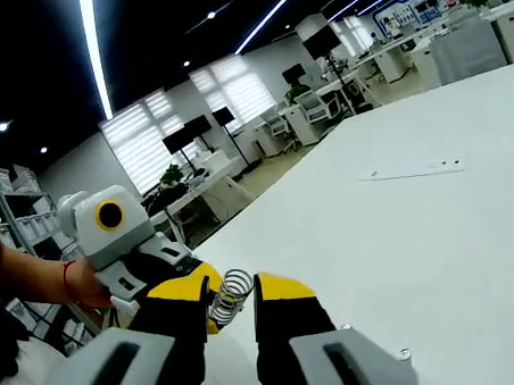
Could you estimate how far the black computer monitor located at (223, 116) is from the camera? 5.090 m
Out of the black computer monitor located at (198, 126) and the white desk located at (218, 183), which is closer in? the white desk
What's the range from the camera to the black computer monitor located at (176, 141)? 4.584 m
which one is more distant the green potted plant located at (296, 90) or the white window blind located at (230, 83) the white window blind
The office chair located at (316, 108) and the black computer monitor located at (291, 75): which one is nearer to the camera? the office chair
